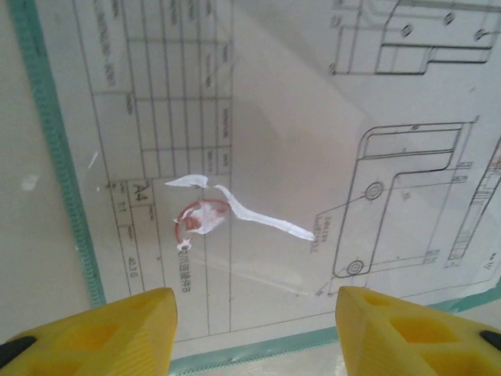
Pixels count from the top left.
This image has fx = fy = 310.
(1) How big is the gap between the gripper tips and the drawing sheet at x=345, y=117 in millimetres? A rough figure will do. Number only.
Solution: 68
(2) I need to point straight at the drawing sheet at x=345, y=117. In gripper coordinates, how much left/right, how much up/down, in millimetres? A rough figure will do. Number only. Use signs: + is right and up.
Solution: (31, 48)
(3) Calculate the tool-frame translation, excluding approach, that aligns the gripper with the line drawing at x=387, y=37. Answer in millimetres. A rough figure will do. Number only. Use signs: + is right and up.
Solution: (41, 73)
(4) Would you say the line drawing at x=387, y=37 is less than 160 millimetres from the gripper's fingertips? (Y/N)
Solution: Y
